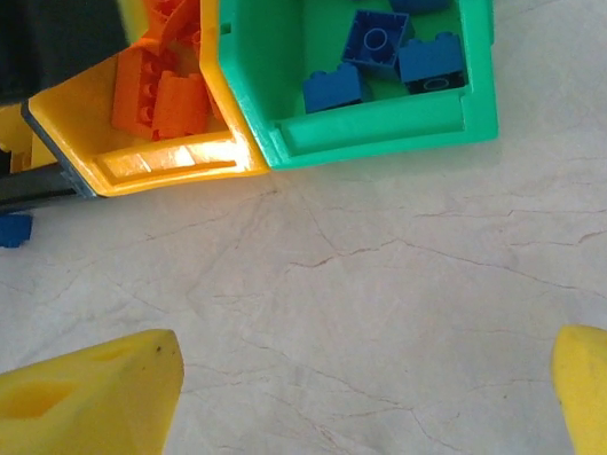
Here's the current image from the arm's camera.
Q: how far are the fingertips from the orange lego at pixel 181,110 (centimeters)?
22.6cm.

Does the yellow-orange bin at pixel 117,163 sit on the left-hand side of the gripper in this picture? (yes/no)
Yes.

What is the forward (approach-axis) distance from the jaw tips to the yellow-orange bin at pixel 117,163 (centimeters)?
17.4cm.

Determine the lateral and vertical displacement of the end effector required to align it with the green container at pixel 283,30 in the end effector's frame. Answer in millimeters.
Left by 45mm / up by 36mm.

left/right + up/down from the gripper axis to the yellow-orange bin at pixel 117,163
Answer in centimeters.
Left by 14.4cm / down by 3.5cm.

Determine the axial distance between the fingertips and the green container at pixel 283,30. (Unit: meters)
0.202m.

